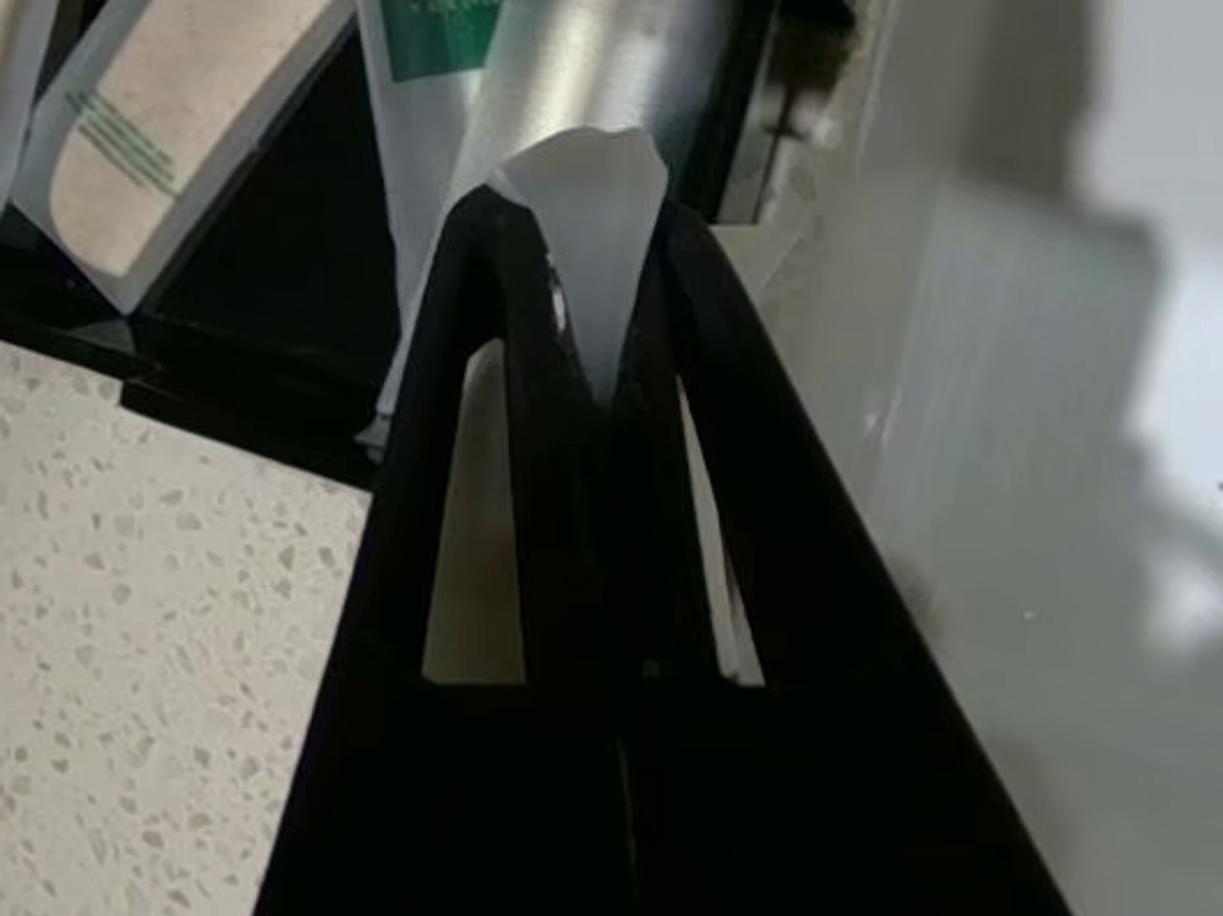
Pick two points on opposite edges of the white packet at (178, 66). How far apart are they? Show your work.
Physical span ≈ 3.8 cm
Edges: (101, 12), (269, 130)
Span in the image = √((269 - 101)² + (130 - 12)²) = 205 px
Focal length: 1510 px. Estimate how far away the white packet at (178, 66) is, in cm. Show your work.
Depth = focal length × physical span / span in the image = 1510 × 3.8 / 205 = 28.0 cm
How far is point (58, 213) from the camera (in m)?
0.27
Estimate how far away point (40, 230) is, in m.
0.28
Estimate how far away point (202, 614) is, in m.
0.29
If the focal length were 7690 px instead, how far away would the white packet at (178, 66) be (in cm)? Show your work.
Depth = focal length × physical span / span in the image = 7690 × 3.8 / 205 = 142.5 cm
